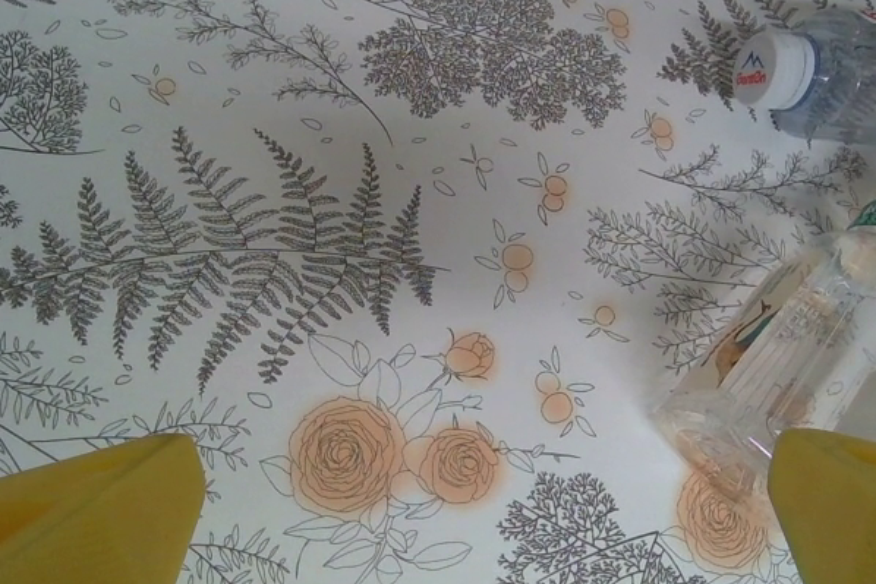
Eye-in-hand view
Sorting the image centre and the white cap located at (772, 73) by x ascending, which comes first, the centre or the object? The centre.
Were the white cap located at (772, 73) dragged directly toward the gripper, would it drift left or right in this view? Left.
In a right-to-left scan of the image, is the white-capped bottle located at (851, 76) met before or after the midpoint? Before.
